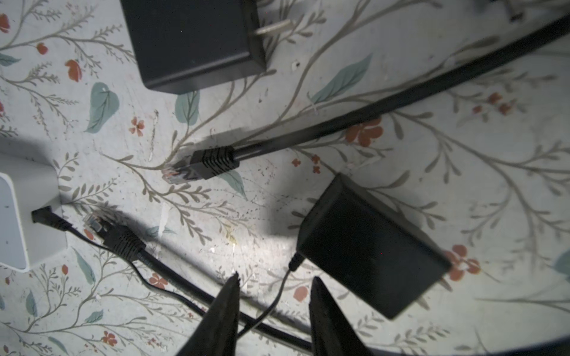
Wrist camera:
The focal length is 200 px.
If a push sent the black power adapter located at (370, 246) sliding away from the power plug located at (41, 216), which direction would it head from the camera's viewpoint, right or left?

right

If the loose Ethernet plug located at (95, 223) were moved slightly rightward in the frame, would it get farther from the black power adapter located at (370, 246) in the image?

no

Someone says the black power adapter located at (370, 246) is farther from the camera than the loose Ethernet plug located at (95, 223). Are they right?

no

If air were blown at the power plug located at (41, 216) from the photo's middle outward, which way would the power plug located at (41, 216) be pushed, right or left?

left

